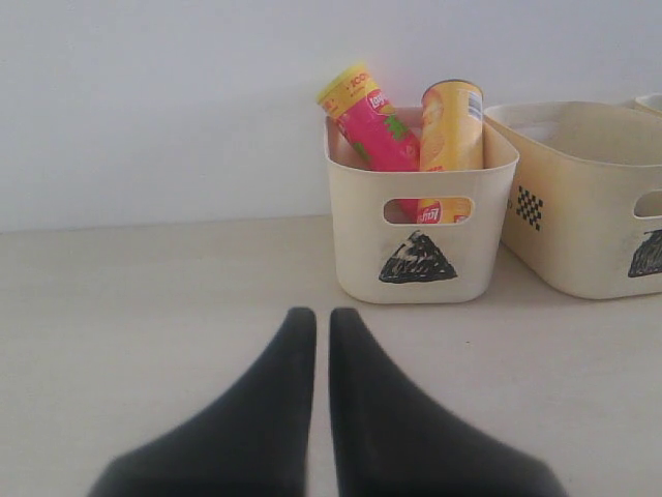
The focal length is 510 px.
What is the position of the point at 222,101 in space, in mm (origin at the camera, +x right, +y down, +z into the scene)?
(-126, -148, 607)

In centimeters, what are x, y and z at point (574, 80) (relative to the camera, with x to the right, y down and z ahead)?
(29.8, -17.7, 62.4)

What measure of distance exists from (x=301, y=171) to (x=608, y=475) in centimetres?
45.5

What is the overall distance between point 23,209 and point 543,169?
2.043ft

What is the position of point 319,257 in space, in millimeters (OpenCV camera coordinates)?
(-12, 36, 585)

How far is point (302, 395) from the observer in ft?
0.257

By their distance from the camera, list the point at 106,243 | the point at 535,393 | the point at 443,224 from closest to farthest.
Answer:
the point at 535,393 < the point at 443,224 < the point at 106,243

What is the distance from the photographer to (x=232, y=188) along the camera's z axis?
661 millimetres

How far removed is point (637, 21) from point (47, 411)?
0.715 m

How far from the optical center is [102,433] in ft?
1.193

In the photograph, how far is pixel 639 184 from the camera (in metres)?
0.428

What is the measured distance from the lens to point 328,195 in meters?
0.671

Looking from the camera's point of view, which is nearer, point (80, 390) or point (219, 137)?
point (80, 390)

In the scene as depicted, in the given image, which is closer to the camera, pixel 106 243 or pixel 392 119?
pixel 392 119

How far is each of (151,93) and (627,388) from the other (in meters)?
0.555

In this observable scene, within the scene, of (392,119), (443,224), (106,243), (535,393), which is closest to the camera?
(535,393)

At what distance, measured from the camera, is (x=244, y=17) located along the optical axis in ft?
1.848

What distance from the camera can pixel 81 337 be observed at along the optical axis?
0.470 m

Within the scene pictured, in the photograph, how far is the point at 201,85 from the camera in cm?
59.6

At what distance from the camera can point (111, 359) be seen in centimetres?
43.8

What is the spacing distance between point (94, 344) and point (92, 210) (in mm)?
262

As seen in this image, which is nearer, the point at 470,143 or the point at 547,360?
the point at 547,360

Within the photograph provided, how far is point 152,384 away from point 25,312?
19.8 centimetres
